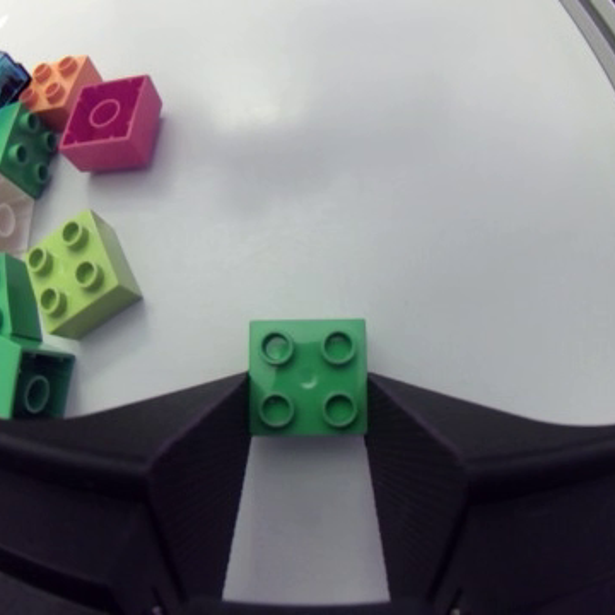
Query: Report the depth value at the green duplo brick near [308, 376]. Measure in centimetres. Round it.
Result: 10 centimetres
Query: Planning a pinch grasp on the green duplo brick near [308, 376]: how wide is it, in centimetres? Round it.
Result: 3 centimetres
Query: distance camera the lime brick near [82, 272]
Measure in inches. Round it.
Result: 4 inches
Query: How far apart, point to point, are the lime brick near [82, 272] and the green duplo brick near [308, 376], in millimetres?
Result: 77 millimetres
